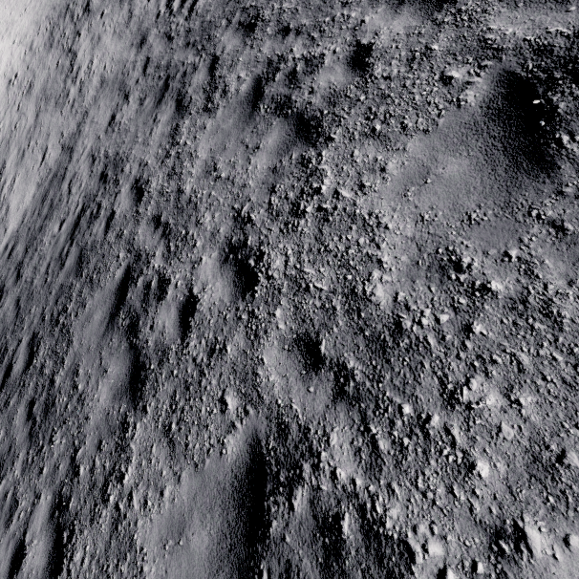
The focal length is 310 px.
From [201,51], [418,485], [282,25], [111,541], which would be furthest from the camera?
[201,51]

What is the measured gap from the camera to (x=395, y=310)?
102 inches

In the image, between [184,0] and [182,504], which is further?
[184,0]

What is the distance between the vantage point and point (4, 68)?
16671 mm

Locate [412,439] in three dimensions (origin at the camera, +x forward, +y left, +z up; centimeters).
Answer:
(219, -88, -107)

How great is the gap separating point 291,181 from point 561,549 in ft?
12.7

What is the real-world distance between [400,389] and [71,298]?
6788 millimetres

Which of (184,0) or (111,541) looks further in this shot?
(184,0)

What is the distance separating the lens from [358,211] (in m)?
3.17

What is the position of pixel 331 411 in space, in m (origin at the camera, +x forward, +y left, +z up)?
(2.58, -0.35, -1.02)

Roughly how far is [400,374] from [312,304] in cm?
106

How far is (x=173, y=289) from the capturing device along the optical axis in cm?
450

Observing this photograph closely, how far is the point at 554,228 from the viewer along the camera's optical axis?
7.13ft

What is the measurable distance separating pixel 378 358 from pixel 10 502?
6.25m

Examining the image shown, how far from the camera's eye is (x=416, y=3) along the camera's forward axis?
12.6 feet

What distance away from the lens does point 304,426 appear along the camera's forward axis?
266cm

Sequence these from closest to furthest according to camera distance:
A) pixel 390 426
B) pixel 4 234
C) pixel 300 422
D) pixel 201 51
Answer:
pixel 390 426 < pixel 300 422 < pixel 201 51 < pixel 4 234

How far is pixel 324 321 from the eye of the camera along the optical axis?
2924 mm

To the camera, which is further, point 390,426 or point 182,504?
point 182,504

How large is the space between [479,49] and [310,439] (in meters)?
4.13

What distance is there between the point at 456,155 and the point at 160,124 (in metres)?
6.77

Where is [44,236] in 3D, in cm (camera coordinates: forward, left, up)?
(899, 718, 156)

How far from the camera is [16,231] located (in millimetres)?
10822
